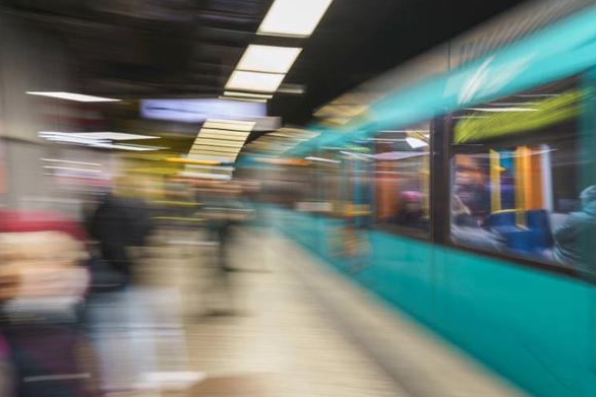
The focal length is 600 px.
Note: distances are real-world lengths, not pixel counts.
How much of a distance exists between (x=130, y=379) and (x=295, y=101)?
11.3 metres

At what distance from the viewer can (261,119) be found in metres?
10.6

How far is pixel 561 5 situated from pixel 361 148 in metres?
4.05

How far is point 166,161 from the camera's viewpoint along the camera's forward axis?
13.6 m

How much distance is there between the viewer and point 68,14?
629 centimetres

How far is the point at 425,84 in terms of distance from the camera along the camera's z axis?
571 centimetres

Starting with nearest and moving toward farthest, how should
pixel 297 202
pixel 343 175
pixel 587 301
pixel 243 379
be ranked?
pixel 587 301 → pixel 243 379 → pixel 343 175 → pixel 297 202

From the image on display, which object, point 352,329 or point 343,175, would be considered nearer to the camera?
point 352,329

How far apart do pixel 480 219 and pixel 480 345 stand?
99cm

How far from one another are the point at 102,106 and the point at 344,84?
5509mm

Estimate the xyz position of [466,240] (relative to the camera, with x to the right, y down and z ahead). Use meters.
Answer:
(1.35, 0.34, 4.81)

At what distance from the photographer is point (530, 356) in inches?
154

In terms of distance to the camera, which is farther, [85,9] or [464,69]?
[85,9]

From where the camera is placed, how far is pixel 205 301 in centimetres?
751

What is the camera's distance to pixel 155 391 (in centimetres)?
419

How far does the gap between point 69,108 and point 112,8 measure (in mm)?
1349

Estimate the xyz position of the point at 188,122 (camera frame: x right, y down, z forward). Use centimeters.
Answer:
(-176, -122, 991)

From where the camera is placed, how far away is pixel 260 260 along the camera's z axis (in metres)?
12.1

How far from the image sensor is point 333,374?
4.75m

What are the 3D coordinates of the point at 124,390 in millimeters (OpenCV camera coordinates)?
(-1176, 1306, 4025)

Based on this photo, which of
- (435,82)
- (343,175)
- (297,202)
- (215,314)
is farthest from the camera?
(297,202)

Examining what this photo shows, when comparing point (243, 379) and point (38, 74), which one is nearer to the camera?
point (243, 379)

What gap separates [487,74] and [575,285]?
1.80 m
